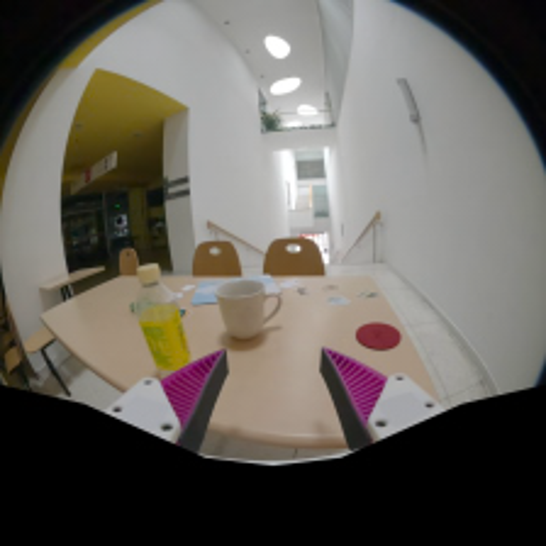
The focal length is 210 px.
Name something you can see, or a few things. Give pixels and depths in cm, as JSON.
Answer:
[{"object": "bottle", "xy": [159, 325], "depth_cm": 24.7}, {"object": "white cup", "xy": [249, 308], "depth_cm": 35.1}, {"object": "light wooden table", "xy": [293, 342], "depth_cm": 36.3}, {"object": "red round coaster", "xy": [379, 335], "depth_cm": 34.7}]

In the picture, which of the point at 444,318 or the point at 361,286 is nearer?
the point at 361,286

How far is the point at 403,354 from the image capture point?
0.924 feet

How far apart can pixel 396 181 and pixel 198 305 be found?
3.504m

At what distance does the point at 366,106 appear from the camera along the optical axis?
2922 millimetres

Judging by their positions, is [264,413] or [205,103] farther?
[205,103]

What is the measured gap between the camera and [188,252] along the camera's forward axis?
11.772ft

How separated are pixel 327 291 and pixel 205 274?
91.0 cm

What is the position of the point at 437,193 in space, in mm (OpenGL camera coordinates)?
(1840, 879, -1722)

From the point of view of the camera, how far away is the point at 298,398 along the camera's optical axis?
0.235m

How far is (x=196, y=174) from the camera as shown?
3305mm

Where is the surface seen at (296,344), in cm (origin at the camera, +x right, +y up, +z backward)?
(4.0, -12.6, -35.5)

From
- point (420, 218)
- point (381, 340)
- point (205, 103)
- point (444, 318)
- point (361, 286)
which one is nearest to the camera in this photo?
point (381, 340)

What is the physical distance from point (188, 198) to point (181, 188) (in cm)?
23.9

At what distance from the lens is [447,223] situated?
5.427 feet

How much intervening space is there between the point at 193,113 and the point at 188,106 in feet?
0.660

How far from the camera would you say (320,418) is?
199mm

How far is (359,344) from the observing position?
0.333 metres
